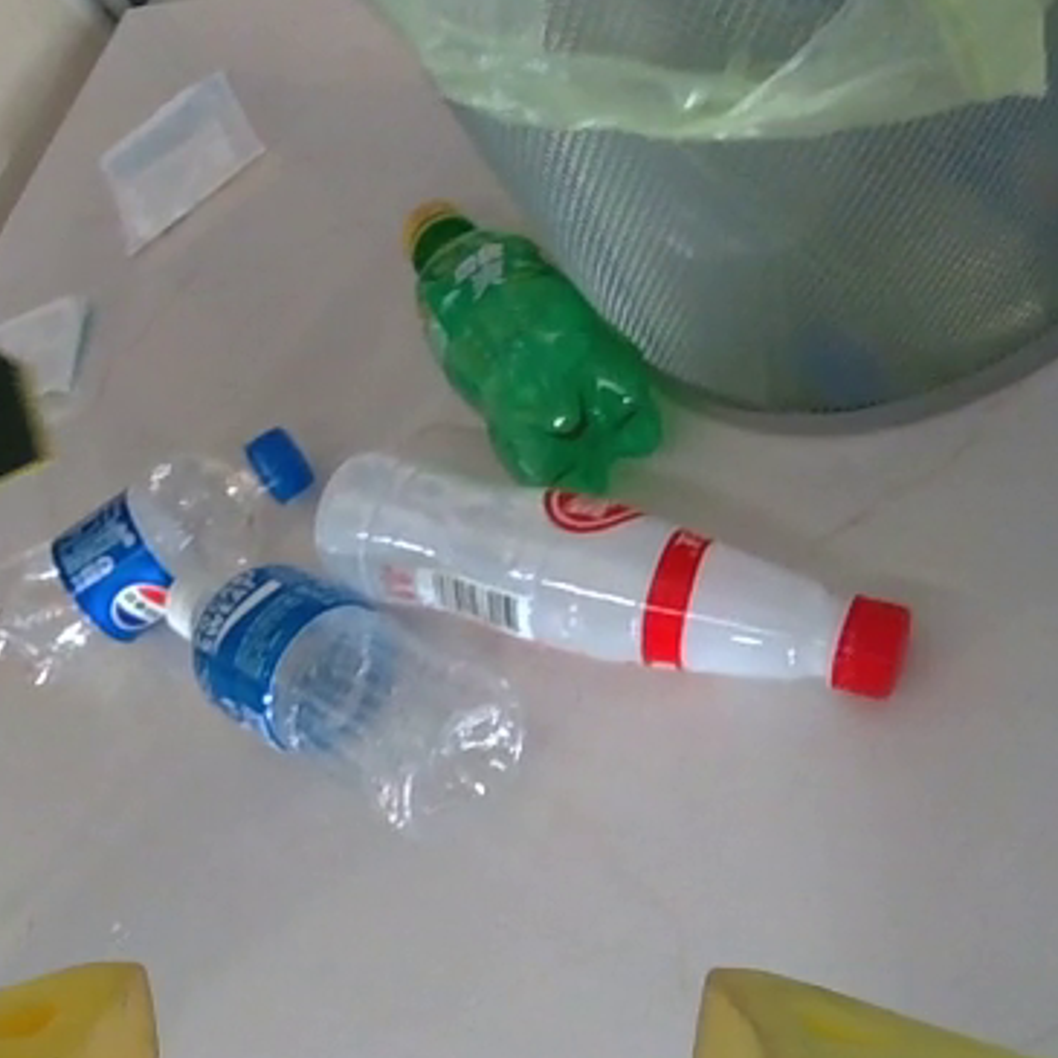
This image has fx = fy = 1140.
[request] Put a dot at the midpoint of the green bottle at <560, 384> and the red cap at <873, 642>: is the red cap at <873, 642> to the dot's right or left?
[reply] right
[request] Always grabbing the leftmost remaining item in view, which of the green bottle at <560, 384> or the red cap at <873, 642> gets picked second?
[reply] the red cap
